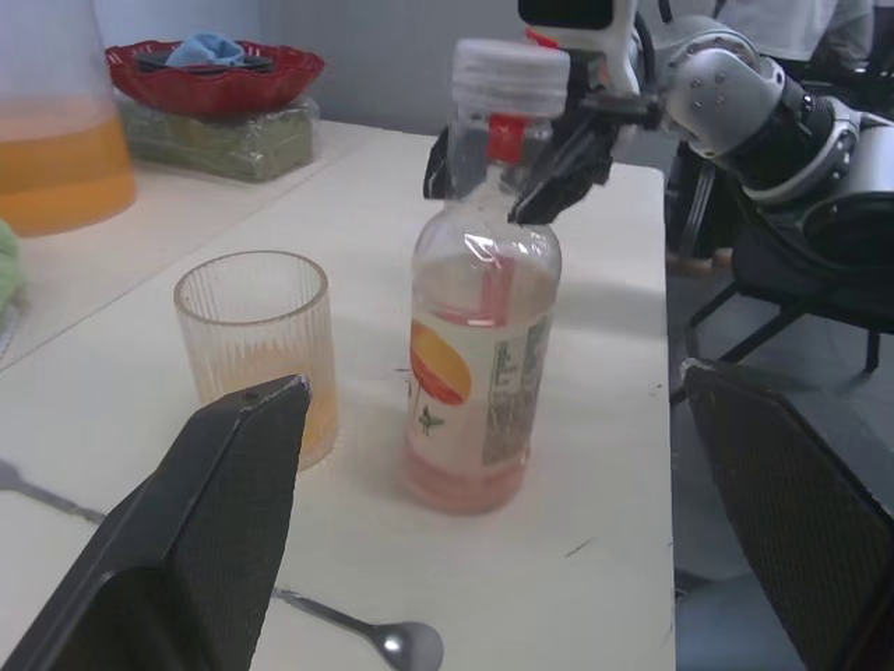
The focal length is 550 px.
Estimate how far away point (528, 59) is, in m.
0.180
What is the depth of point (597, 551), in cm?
25.4
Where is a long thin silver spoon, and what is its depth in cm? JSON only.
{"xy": [411, 646], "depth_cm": 21.2}
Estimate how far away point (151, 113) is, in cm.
60.5
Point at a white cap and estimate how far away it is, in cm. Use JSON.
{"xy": [507, 77], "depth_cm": 18.2}
